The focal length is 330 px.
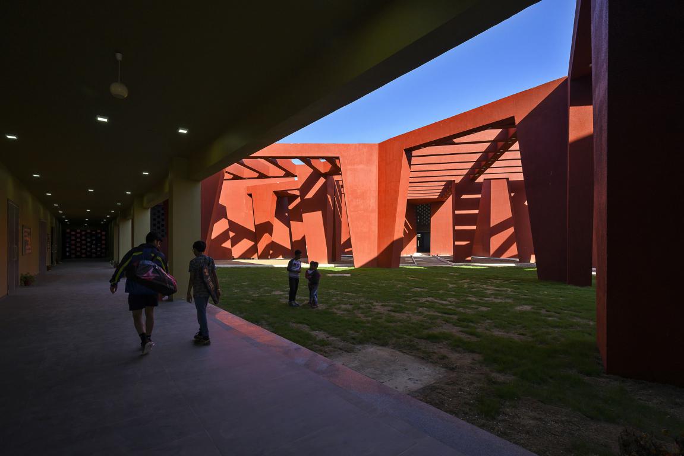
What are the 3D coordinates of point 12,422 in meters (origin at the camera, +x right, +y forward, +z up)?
(-2.63, 2.66, -1.55)

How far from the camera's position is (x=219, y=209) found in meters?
29.2

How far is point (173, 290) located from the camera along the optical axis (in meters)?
4.52

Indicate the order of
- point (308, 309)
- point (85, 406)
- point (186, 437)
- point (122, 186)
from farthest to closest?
point (122, 186), point (308, 309), point (85, 406), point (186, 437)

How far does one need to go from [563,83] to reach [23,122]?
53.7 ft

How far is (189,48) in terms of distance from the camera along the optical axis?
163 inches

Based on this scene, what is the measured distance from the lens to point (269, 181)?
3070 cm

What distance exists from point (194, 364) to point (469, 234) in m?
24.5

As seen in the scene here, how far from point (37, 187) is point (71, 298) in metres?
7.05

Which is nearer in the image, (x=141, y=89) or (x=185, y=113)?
(x=141, y=89)

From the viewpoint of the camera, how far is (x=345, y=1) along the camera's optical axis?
3471mm

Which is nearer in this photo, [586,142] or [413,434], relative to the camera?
[413,434]

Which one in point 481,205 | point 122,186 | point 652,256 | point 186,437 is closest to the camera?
point 186,437

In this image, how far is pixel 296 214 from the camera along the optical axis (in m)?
27.1

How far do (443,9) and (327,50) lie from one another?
1789 millimetres

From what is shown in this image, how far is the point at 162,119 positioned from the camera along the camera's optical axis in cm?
645

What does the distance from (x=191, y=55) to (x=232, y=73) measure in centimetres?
64

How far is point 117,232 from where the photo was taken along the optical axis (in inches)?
971

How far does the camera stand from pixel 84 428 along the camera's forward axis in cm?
257

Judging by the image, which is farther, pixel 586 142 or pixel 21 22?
pixel 586 142

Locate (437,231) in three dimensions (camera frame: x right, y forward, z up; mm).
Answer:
(10116, 35250, -408)

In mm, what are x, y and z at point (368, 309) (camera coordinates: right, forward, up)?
(599, 7469, -1831)

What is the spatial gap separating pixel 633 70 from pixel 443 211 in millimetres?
31977
